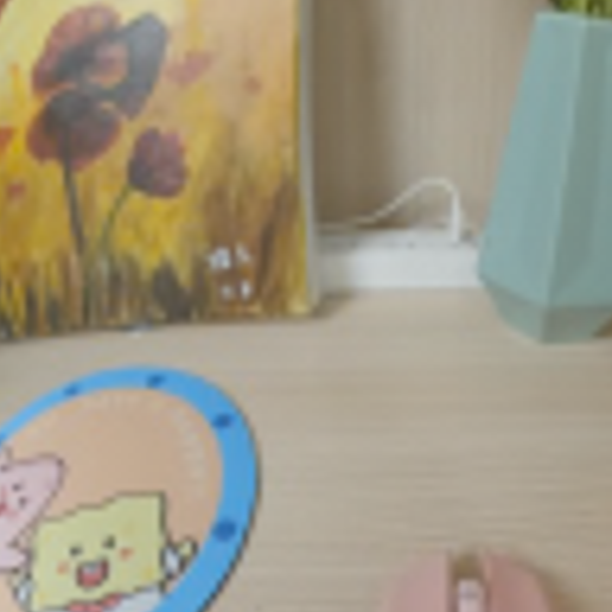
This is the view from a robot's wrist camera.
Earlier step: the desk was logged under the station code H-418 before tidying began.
I'd like to know the distance between the round blue mouse mat at (66, 538) and the teal vase at (564, 162). Answer in a sentence. -> It comes to 31.1 cm.
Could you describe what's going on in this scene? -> A light wooden desk holds a round cartoon mat and a pink computer mouse near the front. Behind them are a painting of dark red flowers on a yellow background, a white strip with a cable, and a faceted green-blue vase with some greenery in it.
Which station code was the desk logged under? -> The desk was logged under station code H-418.
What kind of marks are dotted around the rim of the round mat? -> Darker blue spots
